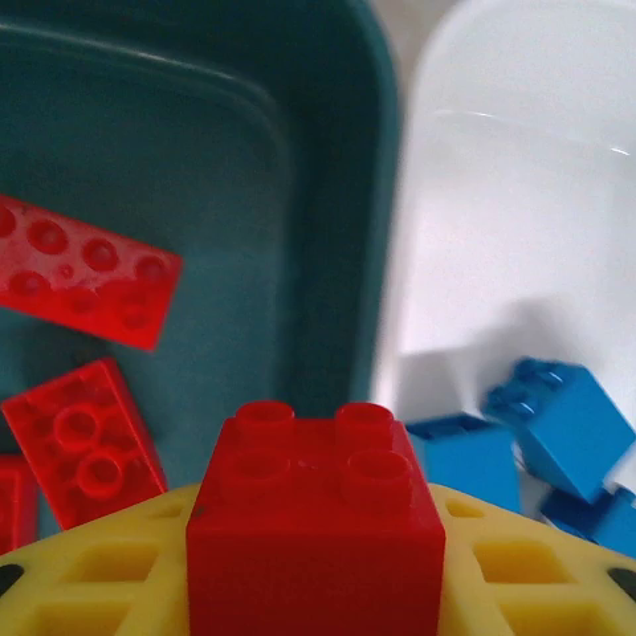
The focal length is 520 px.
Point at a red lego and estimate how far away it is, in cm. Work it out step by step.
Pixel: (316, 533)
Opposite edges: (191, 518), (439, 518)
Size in the image = 439 - 191 = 248 px
True size ≈ 2.9 cm
Depth = focal length * true size / size in the image = 520 * 2.9 / 248 = 6.1 cm
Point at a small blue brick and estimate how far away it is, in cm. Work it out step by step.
Pixel: (573, 433)
Opposite edges: (524, 456), (604, 393)
Size in the image = sqrt((604 - 524)^2 + (456 - 393)^2) = 102 px
True size ≈ 3.7 cm
Depth = focal length * true size / size in the image = 520 * 3.7 / 102 = 18.9 cm
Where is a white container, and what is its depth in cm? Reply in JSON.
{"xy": [570, 221], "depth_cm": 22.1}
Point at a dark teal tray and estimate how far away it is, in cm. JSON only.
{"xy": [216, 131], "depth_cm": 18.7}
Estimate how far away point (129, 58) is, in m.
0.179
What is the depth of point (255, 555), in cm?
5.9
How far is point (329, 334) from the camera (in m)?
0.158
